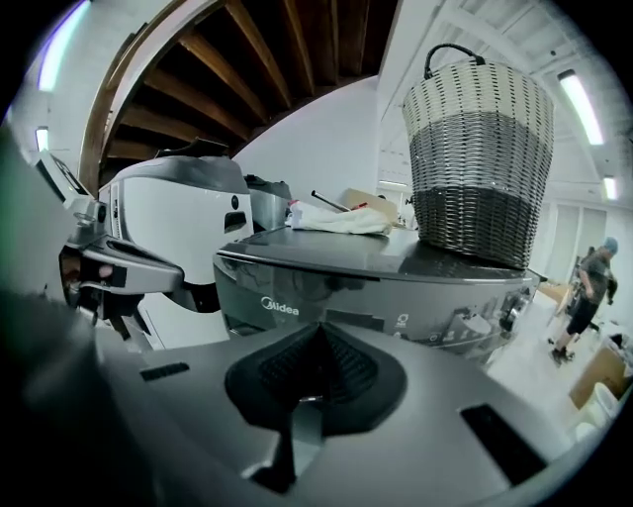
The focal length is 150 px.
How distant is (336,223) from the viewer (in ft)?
1.270

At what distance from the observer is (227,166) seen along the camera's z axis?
17.83 inches

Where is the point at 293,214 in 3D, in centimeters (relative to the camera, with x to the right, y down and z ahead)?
(-8.2, -11.4, 45.6)

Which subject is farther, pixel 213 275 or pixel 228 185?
pixel 228 185

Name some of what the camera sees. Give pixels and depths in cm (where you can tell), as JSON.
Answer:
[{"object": "two-tone wicker basket", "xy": [481, 149]}, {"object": "white cloth", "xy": [341, 221], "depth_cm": 38.9}, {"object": "dark grey washing machine", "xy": [397, 281], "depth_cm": 13.8}]

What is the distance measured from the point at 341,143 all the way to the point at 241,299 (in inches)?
67.02

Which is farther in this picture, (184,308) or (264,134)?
(264,134)

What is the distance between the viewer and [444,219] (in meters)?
0.259

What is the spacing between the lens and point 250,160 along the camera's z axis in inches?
54.85

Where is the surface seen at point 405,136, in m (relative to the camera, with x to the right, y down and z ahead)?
(1.764, -2.357, 2.370)

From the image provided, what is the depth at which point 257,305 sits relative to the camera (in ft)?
0.554

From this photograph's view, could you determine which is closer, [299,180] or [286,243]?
[286,243]

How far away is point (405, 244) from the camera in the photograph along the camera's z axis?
0.297 m

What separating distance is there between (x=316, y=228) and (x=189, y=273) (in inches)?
15.33

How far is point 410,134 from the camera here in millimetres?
310

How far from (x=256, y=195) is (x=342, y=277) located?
103.2cm

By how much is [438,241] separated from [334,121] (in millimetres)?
1656

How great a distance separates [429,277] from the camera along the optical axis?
5.34 inches
